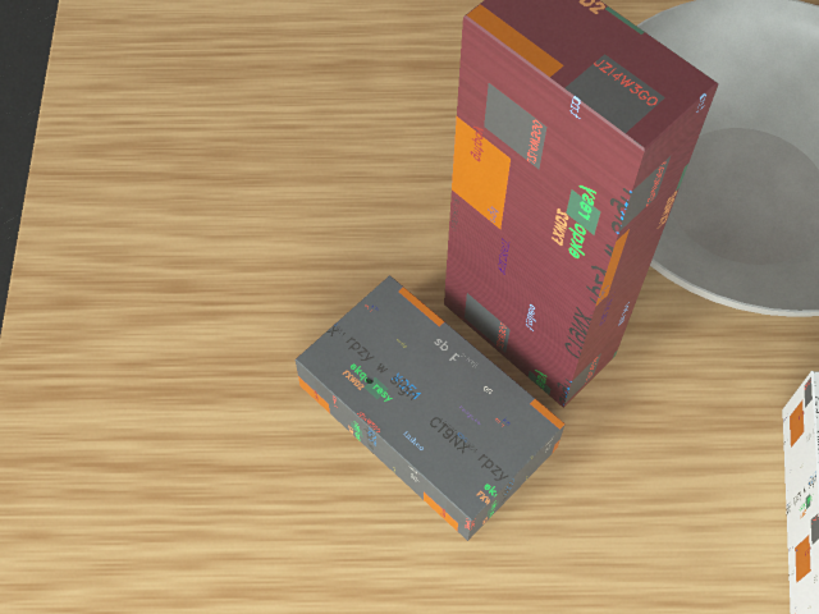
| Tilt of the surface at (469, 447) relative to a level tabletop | 0 deg |
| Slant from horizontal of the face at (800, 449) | 90 deg |
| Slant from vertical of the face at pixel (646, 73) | 90 deg |
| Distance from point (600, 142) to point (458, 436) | 204mm |
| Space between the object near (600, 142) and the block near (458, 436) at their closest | 20mm |
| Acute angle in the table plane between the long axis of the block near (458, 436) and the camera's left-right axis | 44 deg |
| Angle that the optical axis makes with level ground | 62 deg |
